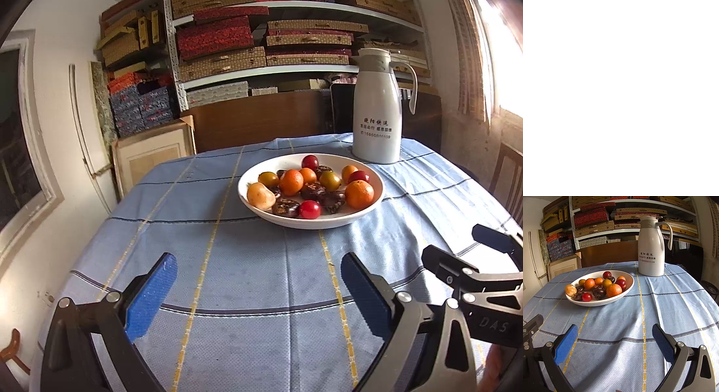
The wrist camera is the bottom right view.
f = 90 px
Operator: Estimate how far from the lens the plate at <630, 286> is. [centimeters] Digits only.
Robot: 28.3
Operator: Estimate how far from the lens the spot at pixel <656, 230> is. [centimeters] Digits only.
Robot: 32.6
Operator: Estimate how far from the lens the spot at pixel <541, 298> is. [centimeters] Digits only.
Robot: 35.0
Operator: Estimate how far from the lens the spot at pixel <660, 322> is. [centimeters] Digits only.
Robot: 20.4
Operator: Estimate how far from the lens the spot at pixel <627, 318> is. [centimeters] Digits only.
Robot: 22.6
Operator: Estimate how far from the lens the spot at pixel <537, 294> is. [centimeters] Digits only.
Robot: 38.6
